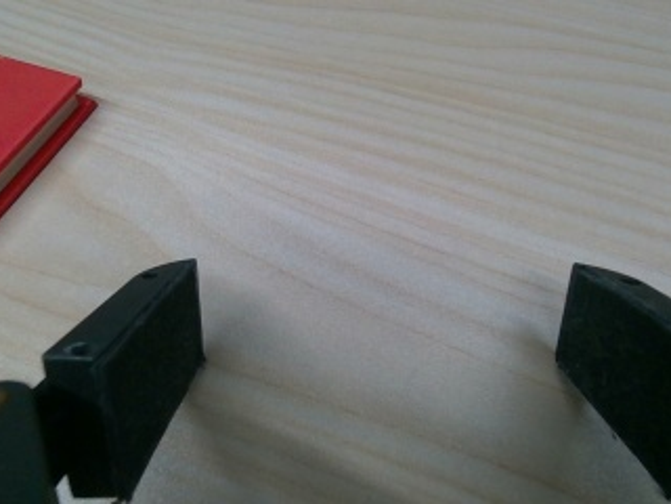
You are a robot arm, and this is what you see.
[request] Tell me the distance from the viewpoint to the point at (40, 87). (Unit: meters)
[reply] 0.13 meters
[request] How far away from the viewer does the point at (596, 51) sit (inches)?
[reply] 6 inches
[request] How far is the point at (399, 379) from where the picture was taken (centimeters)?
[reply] 10 centimeters
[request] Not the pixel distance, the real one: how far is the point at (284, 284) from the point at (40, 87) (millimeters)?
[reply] 91 millimeters
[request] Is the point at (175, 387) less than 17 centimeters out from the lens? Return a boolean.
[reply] True
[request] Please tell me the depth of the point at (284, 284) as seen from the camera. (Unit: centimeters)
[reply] 11 centimeters
